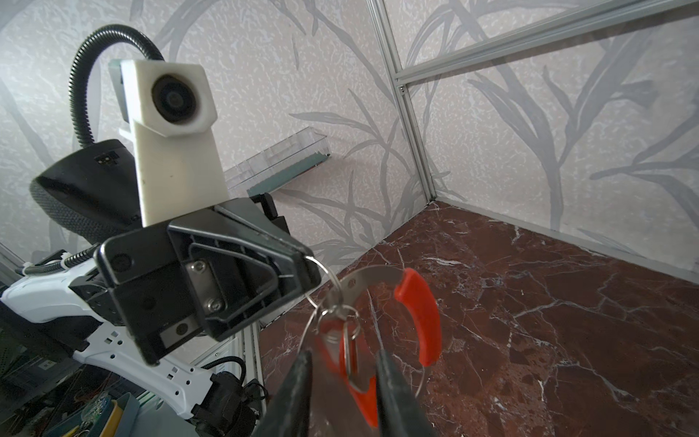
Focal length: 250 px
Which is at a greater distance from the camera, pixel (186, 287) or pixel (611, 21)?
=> pixel (611, 21)
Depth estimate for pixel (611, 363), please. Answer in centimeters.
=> 34.9 cm
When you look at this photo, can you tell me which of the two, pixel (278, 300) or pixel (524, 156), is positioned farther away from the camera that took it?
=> pixel (524, 156)
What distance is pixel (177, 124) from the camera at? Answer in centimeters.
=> 12.6 cm
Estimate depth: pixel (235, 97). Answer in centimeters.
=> 61.1 cm
